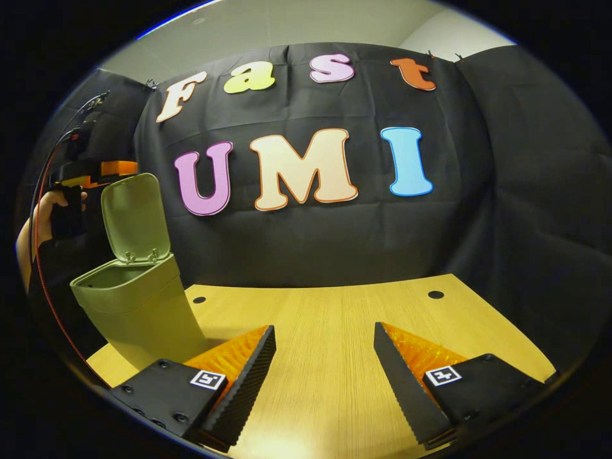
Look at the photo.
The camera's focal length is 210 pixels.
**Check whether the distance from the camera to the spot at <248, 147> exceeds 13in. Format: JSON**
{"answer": true}

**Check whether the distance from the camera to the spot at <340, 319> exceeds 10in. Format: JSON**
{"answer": true}

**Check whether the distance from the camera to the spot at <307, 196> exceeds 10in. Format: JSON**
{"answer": true}

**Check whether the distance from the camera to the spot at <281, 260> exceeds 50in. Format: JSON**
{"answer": false}

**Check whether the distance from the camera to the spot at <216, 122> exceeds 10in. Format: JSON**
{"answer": true}

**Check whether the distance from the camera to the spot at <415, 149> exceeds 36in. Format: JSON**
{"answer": false}

